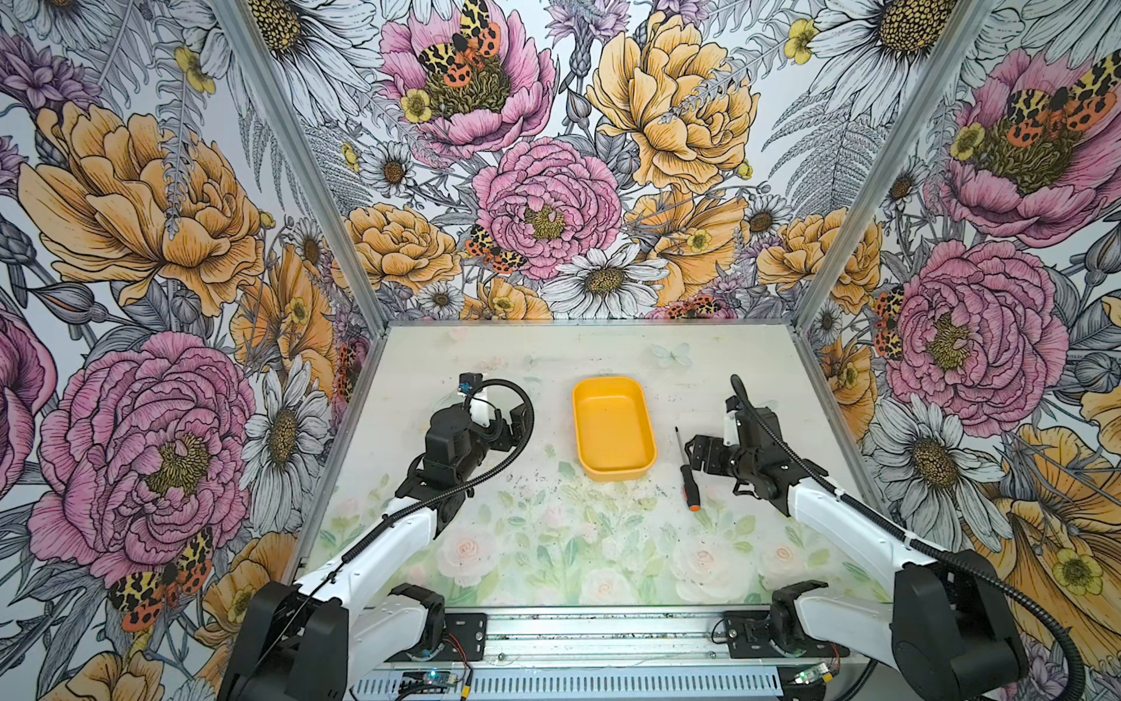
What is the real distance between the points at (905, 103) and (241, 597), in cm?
150.0
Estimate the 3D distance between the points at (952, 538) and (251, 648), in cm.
104.8
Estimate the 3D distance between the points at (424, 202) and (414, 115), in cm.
18.6
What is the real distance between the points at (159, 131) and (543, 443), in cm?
80.6
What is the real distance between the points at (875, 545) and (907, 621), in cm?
7.4
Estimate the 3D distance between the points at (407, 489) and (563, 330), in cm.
71.3
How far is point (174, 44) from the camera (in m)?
0.63
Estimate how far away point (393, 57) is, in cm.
79.1
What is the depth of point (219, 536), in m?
0.71
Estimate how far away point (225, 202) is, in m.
0.72
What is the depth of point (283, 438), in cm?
86.7
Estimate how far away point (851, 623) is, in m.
0.55
